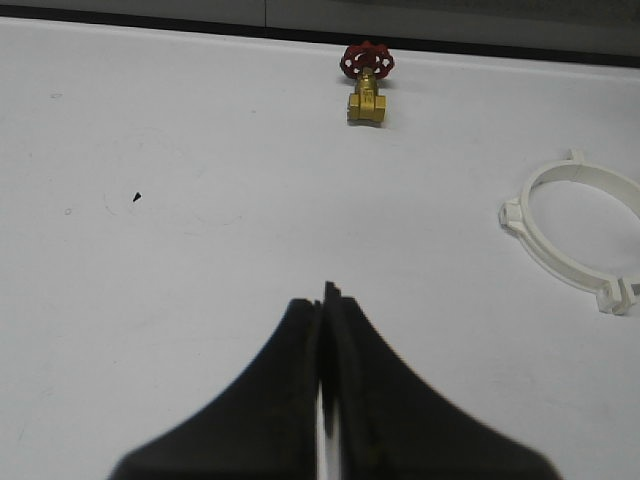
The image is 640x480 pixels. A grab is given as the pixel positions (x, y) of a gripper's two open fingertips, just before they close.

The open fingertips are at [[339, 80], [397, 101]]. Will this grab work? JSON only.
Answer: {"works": true}

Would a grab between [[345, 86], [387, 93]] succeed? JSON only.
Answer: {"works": true}

